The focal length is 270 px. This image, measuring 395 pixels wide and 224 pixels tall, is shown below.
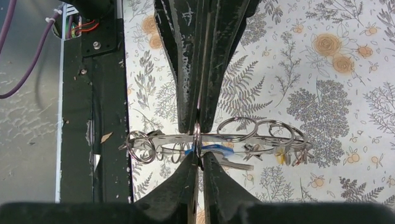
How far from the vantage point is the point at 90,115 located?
1.509 ft

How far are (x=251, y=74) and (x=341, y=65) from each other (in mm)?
135

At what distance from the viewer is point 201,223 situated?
368 millimetres

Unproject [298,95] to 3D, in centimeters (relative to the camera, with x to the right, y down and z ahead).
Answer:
(15.2, -2.4, 40.1)

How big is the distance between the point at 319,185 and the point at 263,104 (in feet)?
0.459

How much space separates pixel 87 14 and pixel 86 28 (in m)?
0.029

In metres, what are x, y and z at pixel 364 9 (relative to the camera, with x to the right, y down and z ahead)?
(0.266, -0.163, 0.424)

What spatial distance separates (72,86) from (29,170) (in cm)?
16.1

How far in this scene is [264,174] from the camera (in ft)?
1.225

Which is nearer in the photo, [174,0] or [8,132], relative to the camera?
[174,0]

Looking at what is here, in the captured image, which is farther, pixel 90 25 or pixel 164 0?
pixel 90 25

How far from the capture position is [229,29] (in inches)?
4.38

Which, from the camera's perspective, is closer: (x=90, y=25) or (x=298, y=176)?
(x=298, y=176)

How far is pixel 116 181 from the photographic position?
414 millimetres

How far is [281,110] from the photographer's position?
1.307 ft

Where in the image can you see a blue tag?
(219, 149)

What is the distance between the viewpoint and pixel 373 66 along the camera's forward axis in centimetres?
39.1

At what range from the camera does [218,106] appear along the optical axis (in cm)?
42.1
